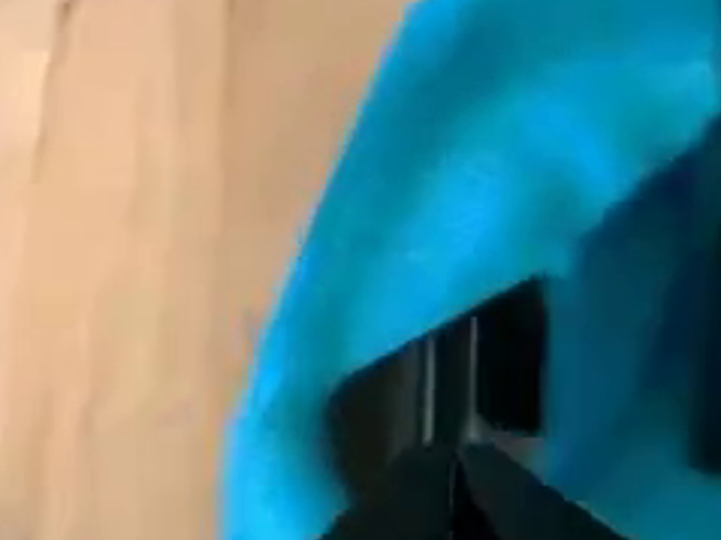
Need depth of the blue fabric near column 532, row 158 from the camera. approx. 185 mm
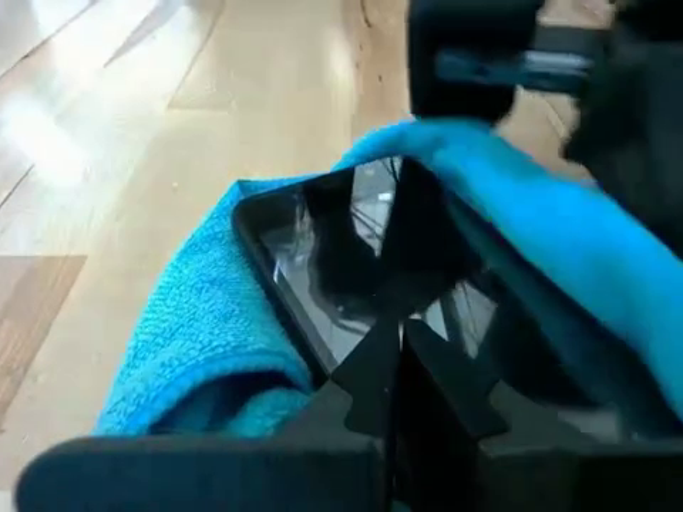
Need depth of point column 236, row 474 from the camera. approx. 35 mm
